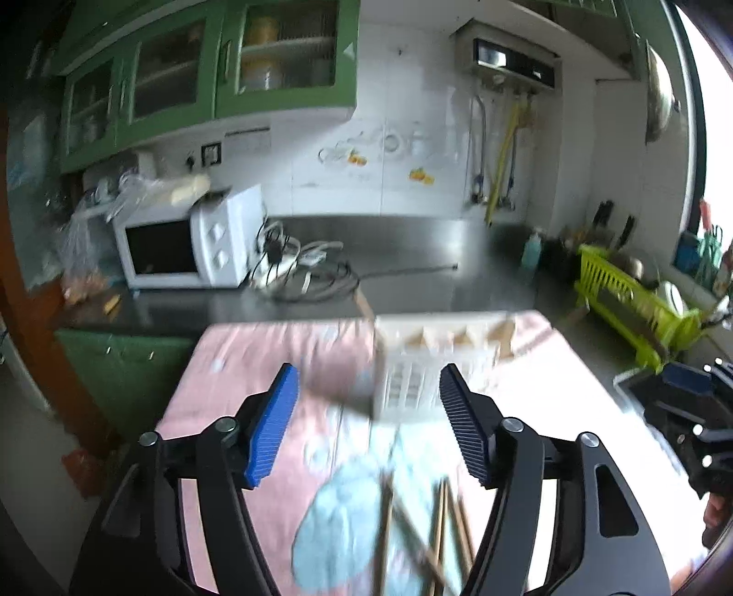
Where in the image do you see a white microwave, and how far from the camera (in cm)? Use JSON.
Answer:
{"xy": [183, 243], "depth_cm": 63.8}

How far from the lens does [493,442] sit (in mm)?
67

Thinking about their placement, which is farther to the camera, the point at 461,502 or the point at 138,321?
the point at 138,321

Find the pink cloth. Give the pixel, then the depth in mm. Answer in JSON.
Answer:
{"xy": [257, 362], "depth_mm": 462}

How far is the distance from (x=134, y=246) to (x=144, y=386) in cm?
43.1

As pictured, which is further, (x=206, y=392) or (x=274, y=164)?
(x=274, y=164)

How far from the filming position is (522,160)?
948 millimetres

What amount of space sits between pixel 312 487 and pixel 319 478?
1.5 centimetres

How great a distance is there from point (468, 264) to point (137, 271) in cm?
111.7

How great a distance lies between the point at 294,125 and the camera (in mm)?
835

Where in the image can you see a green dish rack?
(632, 298)

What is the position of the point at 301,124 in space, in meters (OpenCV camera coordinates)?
(-0.239, -0.600, 0.839)

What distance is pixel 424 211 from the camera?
1.048m

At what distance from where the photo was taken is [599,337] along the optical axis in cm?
57.7

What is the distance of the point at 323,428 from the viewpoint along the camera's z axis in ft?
1.169

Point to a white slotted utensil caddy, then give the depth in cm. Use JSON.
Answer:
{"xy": [431, 367], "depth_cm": 31.3}

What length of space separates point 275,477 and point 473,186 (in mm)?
1111

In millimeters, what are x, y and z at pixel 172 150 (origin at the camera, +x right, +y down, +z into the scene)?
(-763, -564, 782)

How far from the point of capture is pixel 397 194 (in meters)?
1.007

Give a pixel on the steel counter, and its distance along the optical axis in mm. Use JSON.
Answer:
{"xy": [435, 266], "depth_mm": 926}

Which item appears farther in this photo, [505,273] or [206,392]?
[505,273]

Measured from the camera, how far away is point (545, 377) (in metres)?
0.440
